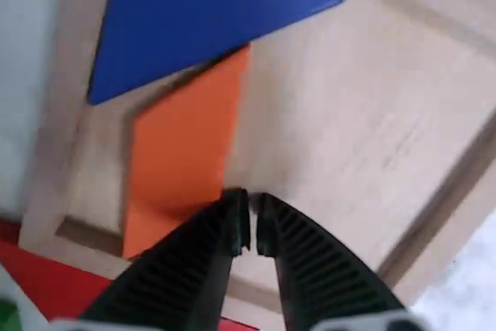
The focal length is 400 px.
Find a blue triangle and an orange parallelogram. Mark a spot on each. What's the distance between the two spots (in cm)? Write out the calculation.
Blue triangle: pixel (197, 14), depth ≈ 10.0 cm
Orange parallelogram: pixel (182, 152), depth ≈ 11.7 cm
Offset in the image plane ≈ 3.5 cm
Depth offset = 11.7 − 10.0 = 1.7 cm
Straight-line distance = √(offset in the image plane² + depth offset²) = √(3.5² + 1.7²) = 3.9 cm
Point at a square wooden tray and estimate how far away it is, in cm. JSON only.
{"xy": [482, 184], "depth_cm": 11.7}
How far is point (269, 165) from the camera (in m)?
0.122
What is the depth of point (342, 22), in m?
0.103
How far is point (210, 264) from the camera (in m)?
0.098
